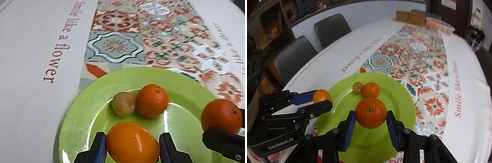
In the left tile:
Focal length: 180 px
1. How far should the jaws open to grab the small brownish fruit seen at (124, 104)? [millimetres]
28 millimetres
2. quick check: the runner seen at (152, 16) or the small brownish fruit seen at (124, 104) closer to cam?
The small brownish fruit
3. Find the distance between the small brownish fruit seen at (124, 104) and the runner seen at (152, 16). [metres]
0.286 metres
